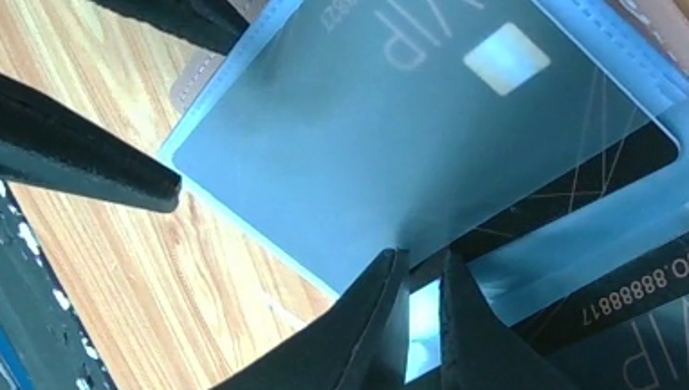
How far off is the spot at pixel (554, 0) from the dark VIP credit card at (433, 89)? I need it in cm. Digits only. 2.6
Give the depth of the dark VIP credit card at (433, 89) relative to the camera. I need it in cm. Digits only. 12.2
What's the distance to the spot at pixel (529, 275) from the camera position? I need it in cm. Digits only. 13.0
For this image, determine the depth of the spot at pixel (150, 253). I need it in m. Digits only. 0.222
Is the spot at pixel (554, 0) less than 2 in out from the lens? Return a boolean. false
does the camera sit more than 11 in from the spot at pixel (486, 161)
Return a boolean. false
